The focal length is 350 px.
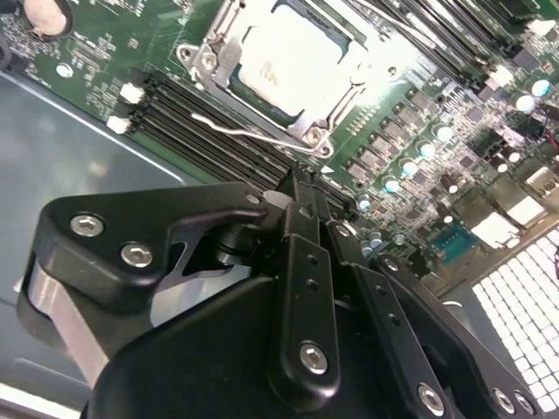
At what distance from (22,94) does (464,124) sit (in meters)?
0.248

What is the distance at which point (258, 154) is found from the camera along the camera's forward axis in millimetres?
209

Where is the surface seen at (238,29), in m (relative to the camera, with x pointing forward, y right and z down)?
(0.169, -0.020, -0.088)

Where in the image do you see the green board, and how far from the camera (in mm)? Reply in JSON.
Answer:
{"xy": [418, 131], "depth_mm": 198}

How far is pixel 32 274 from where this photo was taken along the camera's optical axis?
7.1cm

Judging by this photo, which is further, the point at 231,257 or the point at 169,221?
the point at 231,257

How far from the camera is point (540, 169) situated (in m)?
0.190

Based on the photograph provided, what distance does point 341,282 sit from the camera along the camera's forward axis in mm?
103

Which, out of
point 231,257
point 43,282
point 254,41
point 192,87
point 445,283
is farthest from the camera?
point 445,283

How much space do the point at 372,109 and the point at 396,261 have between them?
0.335 feet

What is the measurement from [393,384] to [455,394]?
0.098ft

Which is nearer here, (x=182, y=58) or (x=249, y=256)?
(x=249, y=256)

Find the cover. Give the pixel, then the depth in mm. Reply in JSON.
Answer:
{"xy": [327, 99], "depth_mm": 185}

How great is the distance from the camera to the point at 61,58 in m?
0.187

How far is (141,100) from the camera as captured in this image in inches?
7.21

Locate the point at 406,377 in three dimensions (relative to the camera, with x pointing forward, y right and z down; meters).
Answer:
(0.066, 0.025, 0.033)

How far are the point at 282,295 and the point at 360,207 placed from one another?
5.93 inches

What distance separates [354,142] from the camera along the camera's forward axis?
20.4cm

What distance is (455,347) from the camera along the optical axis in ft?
0.298
